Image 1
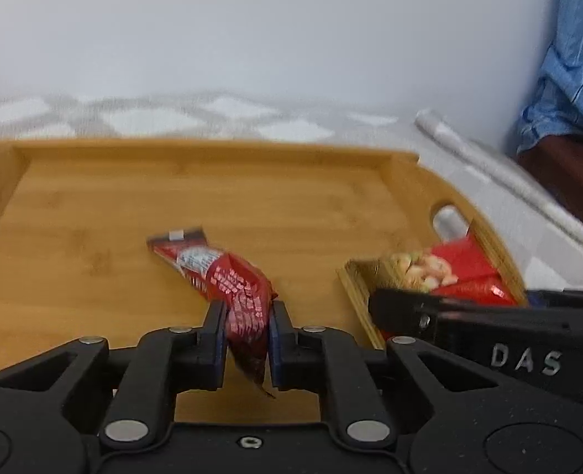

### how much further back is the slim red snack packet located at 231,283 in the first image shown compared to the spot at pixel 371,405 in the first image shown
9.4 cm

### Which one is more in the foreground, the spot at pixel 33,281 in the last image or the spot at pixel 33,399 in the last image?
The spot at pixel 33,399 in the last image

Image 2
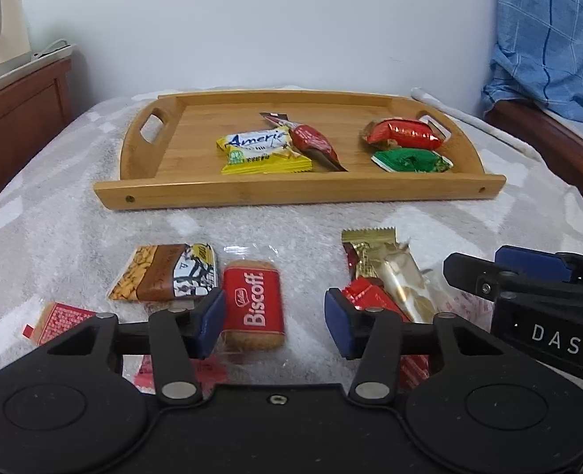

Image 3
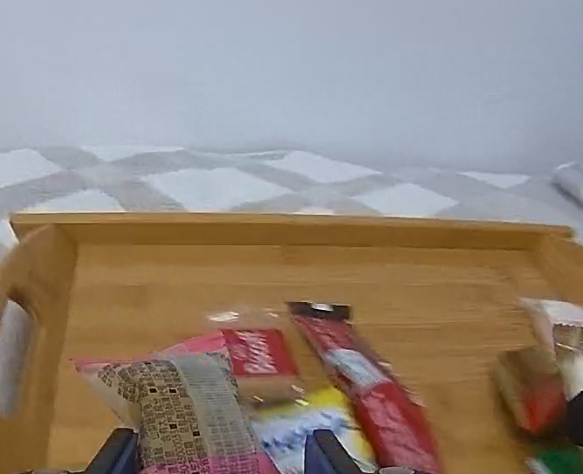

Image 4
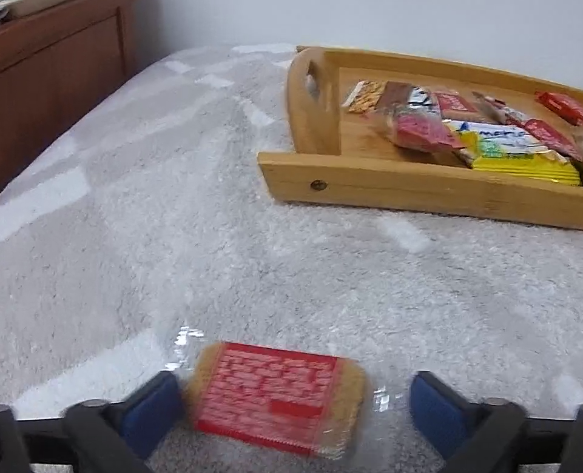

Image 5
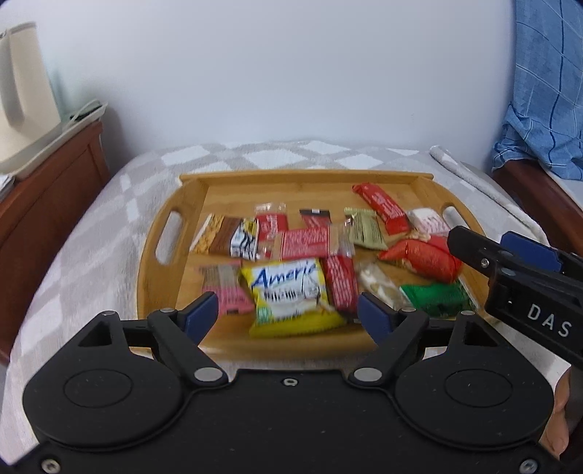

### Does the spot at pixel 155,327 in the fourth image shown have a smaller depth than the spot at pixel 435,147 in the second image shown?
Yes

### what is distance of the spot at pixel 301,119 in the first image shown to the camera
48.2 cm

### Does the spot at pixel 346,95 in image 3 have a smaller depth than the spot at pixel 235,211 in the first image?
No

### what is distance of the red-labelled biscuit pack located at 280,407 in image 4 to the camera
14.0 cm

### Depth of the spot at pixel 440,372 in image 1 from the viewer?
8.9 cm

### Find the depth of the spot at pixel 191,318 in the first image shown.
20.7 cm

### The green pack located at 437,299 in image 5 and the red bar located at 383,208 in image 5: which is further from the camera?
The red bar

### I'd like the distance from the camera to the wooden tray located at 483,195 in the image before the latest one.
22.2 cm

